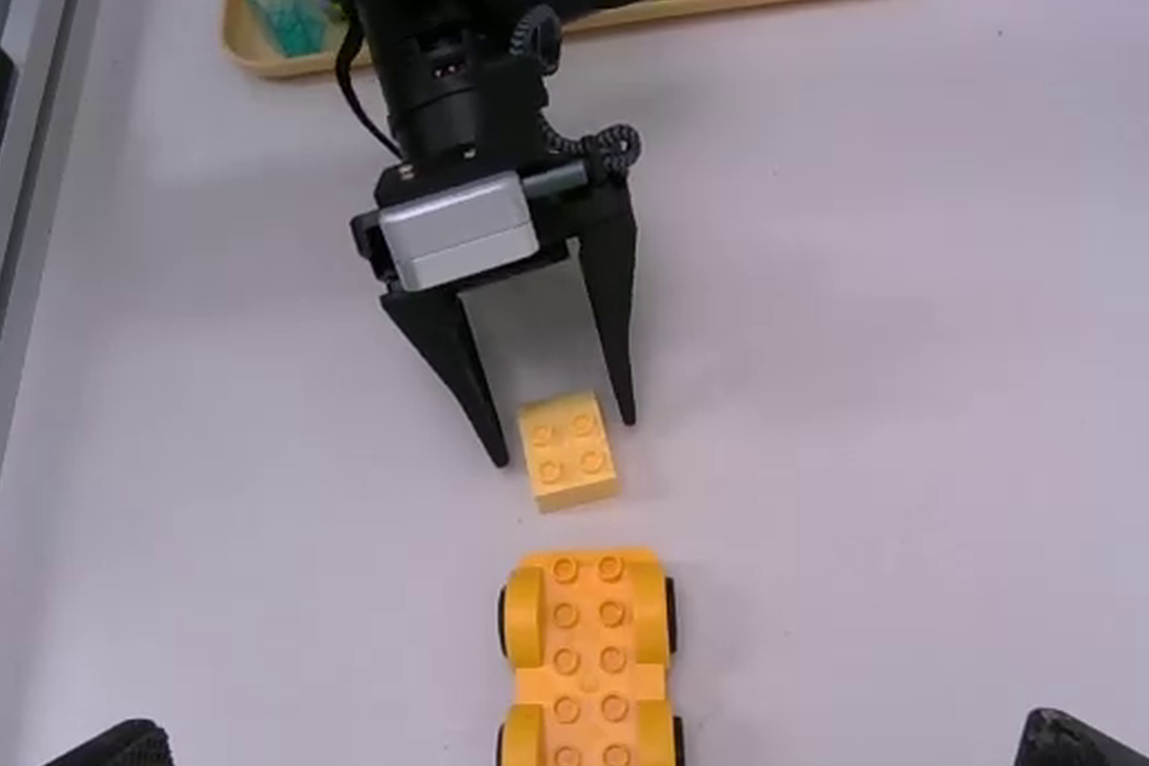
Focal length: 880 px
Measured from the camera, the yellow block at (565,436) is 333 mm away.
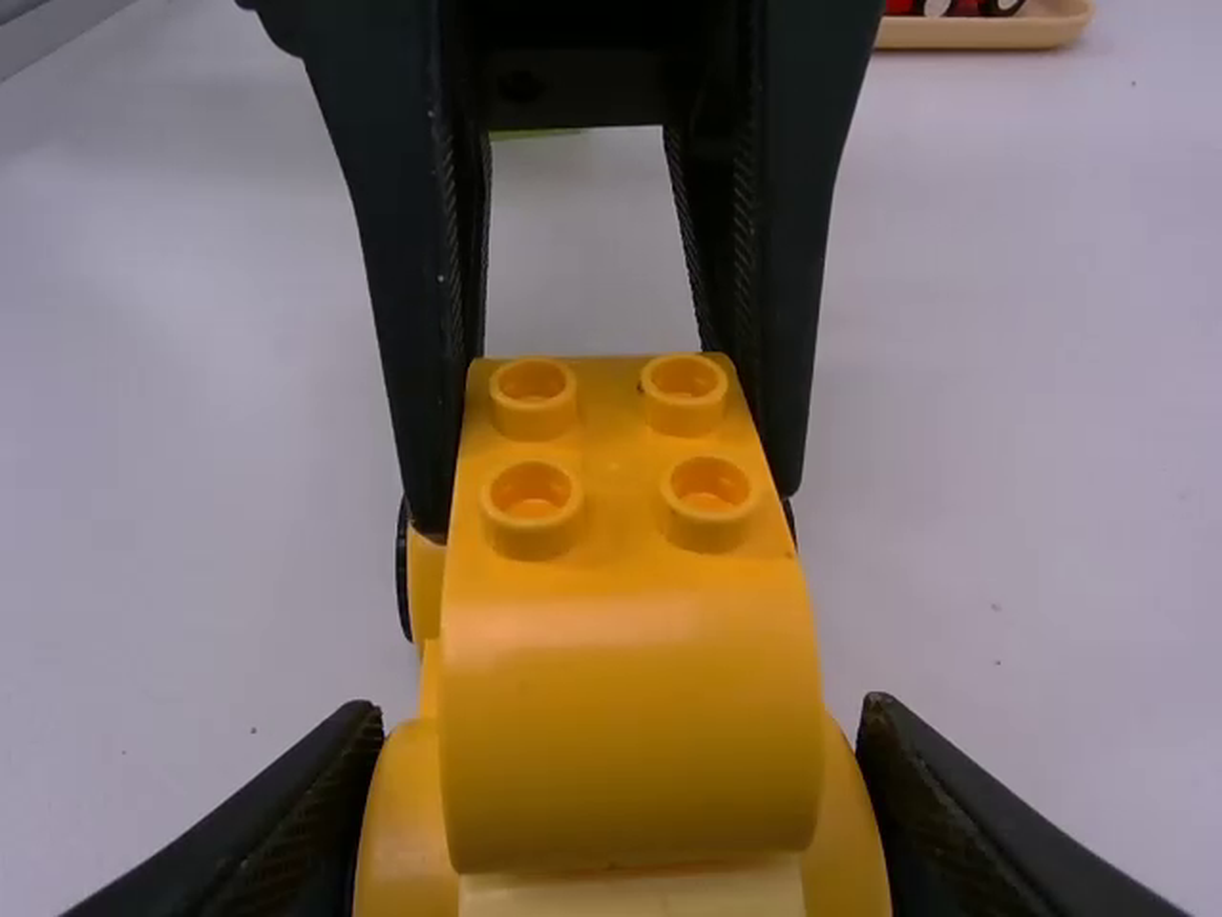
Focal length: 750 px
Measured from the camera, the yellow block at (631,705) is 64 mm away.
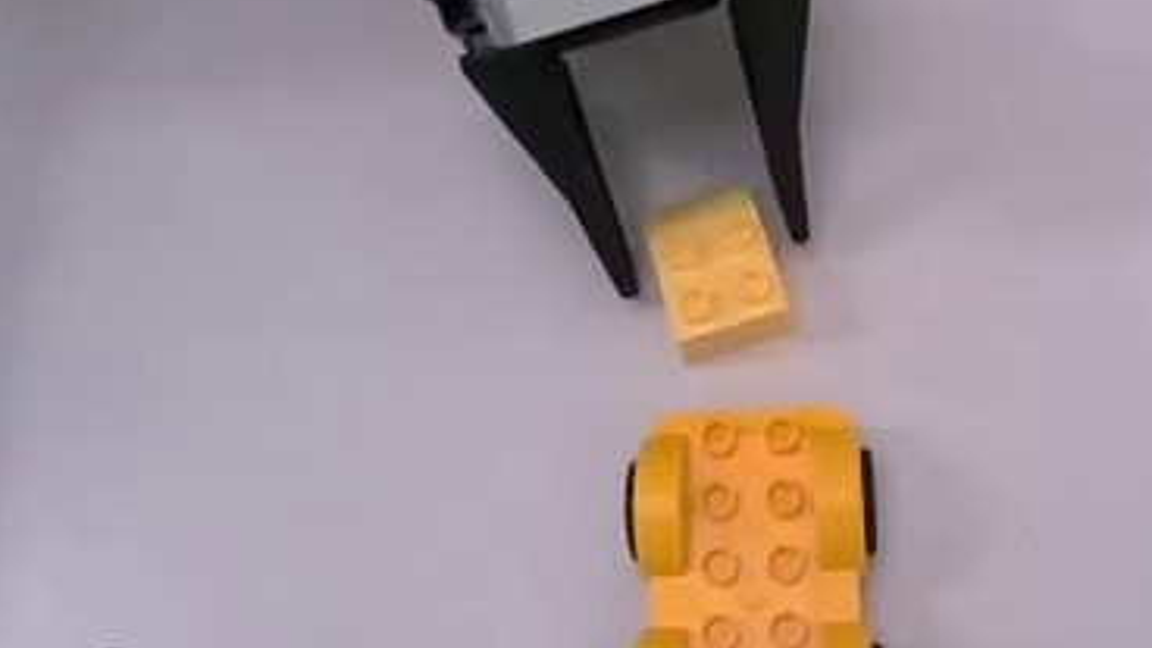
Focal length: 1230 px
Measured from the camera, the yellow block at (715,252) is 333 mm away.
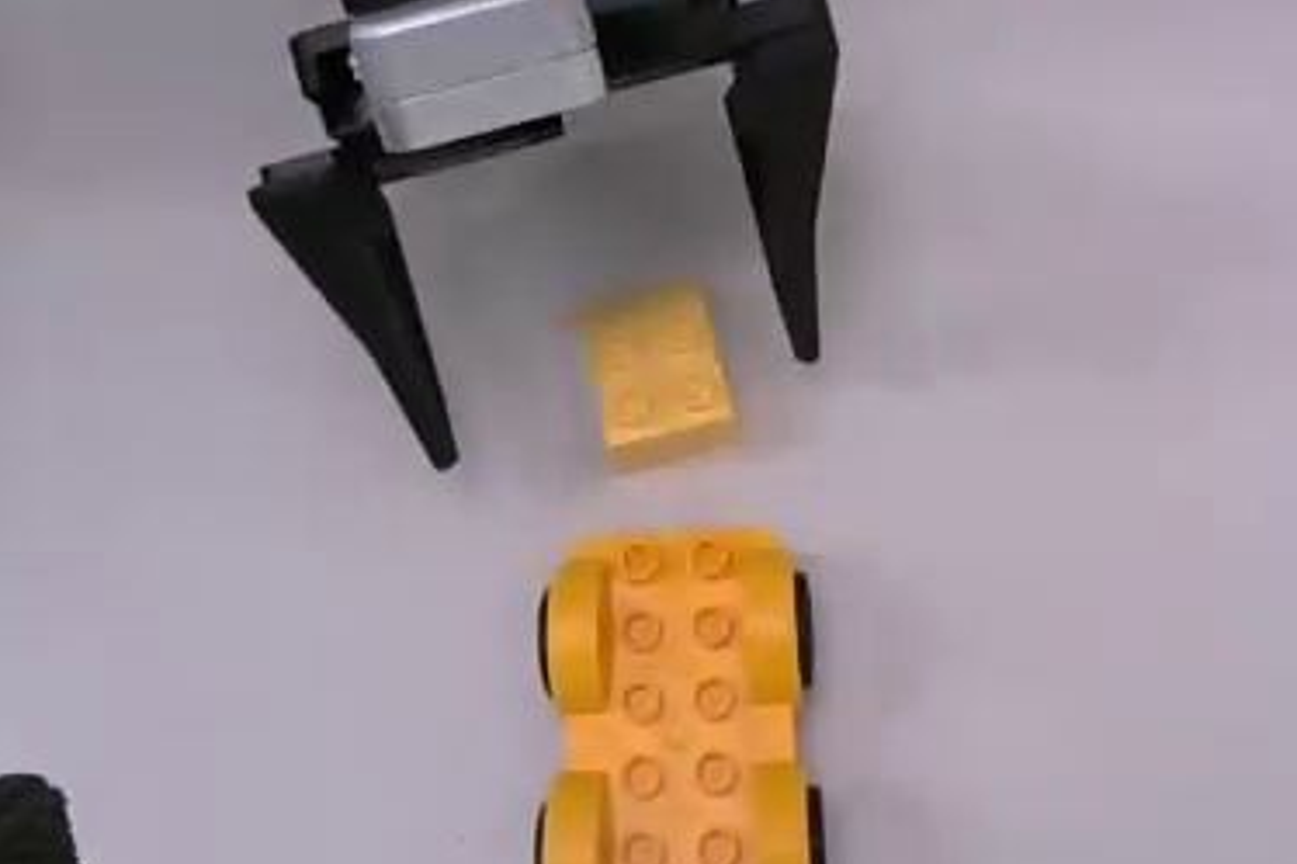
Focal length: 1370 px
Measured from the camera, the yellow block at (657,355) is 341 mm away.
